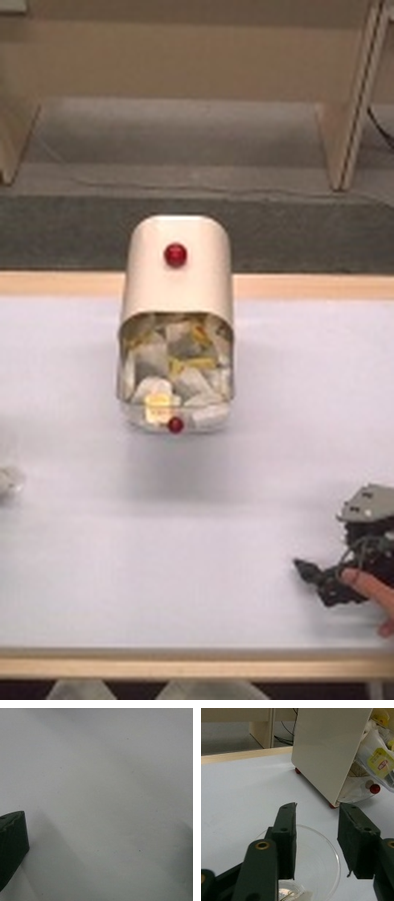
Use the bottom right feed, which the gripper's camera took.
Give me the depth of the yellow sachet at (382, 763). 8.2 inches
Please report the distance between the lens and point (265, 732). 71.0 inches
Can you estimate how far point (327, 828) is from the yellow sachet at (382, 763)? 5.1 inches
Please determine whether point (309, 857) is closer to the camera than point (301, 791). yes
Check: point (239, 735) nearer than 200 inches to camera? yes
